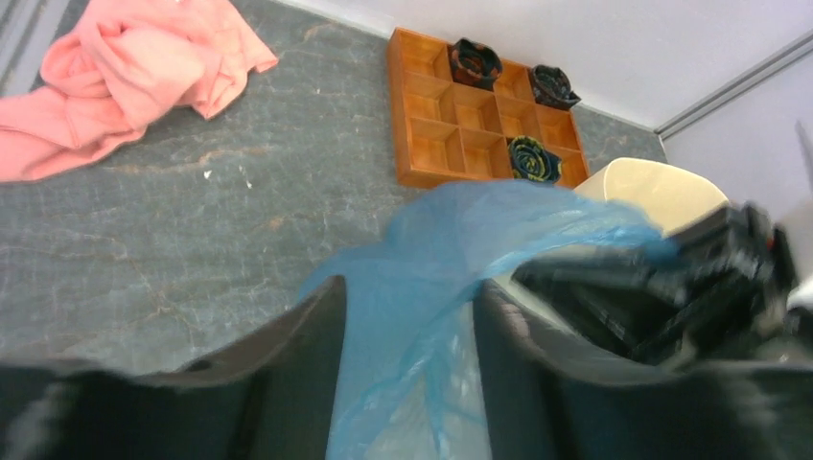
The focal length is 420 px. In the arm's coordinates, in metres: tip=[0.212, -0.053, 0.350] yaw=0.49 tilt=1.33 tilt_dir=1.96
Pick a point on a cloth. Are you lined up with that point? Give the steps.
Cloth: pixel (153, 55)
Where the gripper would land if lowered straight down: (280, 373)
Gap right in the picture ≈ -0.171 m
Gap up in the picture ≈ 0.289 m
Picture right, in the arm's axes = (cos(yaw), sin(yaw)) = (cos(0.49), sin(0.49)) = (0.882, 0.471)
Picture up, in the arm's axes = (-sin(yaw), cos(yaw)) = (-0.471, 0.882)
Move = gap right × picture right + gap up × picture up = -0.171 × (0.882, 0.471) + 0.289 × (-0.471, 0.882) = (-0.287, 0.174) m
New position = tip + move = (0.212, -0.053) + (-0.287, 0.174) = (-0.075, 0.121) m
Distance to move = √((-0.287)² + 0.174²) = 0.336 m
Lined up (within 0.02 m)? 0.336 ≥ 0.02, so no
